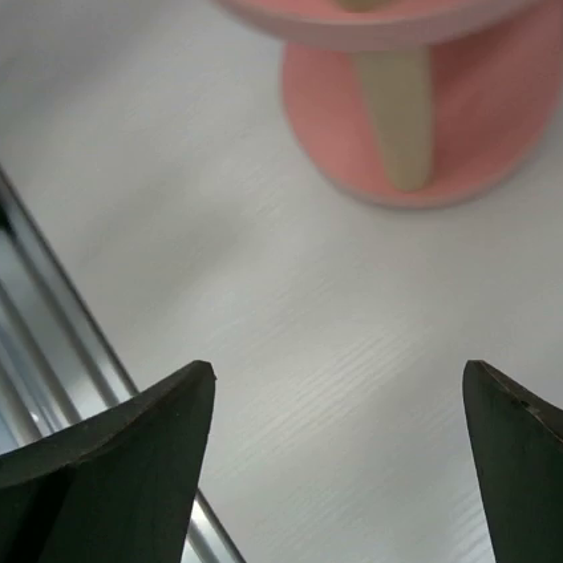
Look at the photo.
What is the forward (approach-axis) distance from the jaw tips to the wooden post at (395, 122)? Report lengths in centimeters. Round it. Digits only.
14

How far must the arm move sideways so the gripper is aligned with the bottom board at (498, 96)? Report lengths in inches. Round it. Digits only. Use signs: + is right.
4

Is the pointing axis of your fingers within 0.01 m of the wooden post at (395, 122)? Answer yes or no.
no

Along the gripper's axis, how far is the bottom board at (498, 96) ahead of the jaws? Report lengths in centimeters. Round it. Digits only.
22

